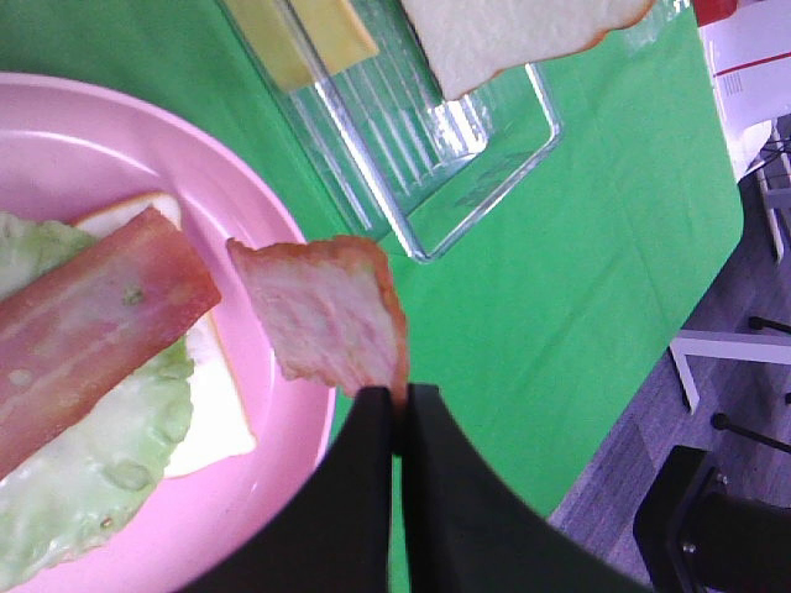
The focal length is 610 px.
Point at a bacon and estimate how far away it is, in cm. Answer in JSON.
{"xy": [100, 314], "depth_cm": 20.1}
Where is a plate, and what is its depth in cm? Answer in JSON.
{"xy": [83, 147], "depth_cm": 21.8}
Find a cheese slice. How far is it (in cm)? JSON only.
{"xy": [341, 40], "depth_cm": 22.7}
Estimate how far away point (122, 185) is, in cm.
22.7
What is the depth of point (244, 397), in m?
0.250
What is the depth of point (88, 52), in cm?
23.5
